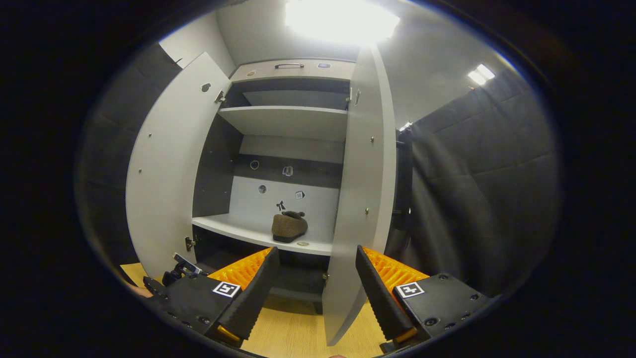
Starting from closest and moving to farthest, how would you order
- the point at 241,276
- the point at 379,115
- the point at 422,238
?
the point at 241,276 < the point at 379,115 < the point at 422,238

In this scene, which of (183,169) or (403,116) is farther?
(403,116)

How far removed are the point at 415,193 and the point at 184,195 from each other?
4.566 feet

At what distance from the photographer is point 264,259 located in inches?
4.64

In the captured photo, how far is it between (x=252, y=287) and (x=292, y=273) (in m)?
0.561

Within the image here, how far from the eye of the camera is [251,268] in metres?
0.099

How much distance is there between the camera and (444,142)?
78.0cm

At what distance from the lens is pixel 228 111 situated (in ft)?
1.483

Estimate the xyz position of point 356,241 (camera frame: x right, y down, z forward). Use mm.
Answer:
(54, 96, 210)

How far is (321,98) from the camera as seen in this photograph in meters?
0.569

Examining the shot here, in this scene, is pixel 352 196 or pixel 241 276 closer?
pixel 241 276

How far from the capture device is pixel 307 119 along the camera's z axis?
0.513m

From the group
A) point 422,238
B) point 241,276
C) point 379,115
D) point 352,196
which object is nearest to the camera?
point 241,276

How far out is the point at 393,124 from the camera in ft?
0.524

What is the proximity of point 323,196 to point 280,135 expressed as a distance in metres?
0.369

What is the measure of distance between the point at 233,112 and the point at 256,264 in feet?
1.873

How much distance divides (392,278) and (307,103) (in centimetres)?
71.9

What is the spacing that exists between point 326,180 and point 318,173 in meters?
0.048

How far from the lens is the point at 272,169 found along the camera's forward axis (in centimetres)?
68.7

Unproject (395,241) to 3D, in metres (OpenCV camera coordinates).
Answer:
(0.605, 0.528, 1.070)

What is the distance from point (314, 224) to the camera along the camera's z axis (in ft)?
2.157

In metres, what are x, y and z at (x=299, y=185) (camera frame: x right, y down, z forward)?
(-0.083, 0.012, 0.678)

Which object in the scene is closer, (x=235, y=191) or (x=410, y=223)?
(x=235, y=191)
